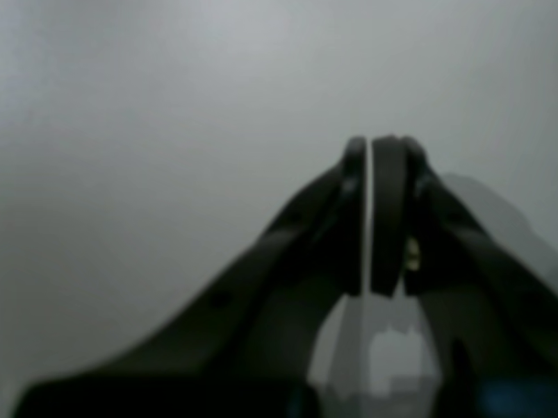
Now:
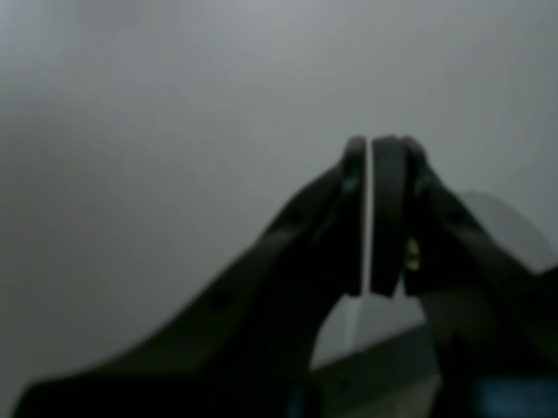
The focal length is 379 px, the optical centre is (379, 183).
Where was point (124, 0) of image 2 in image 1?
[90, 205]
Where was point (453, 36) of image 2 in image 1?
hidden
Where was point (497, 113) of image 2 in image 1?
hidden
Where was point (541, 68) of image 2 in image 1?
[548, 248]
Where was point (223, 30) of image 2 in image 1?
[203, 233]
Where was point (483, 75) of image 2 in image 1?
hidden
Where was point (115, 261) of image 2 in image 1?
out of view
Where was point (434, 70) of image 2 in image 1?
hidden
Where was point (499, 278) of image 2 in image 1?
on the gripper
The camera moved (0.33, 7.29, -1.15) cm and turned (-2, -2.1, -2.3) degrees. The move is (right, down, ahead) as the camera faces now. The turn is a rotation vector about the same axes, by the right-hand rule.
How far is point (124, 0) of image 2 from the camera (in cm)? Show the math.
Match in image 1: (90, 205)
Lens distortion: small
Without the rotation = (90, 205) rotated by (2, 2.1, 2.3) degrees = (111, 180)
Shift in y = 180 − 0 = 180 px
Pixels from centre = 180 − 183 = -3 px
Depth = (focal length × move down − pixels from centre × move ahead) ÷ shift = (379 × 7.29 − (-3) × (-1.15)) ÷ 180 = (2762.91 − 3.45) ÷ 180 = 2759.46 ÷ 180 = 15.3 cm
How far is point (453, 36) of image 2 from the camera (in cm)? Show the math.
Match in image 1: hidden, so can't triangulate
Depth by eye ≈ 15.8 cm
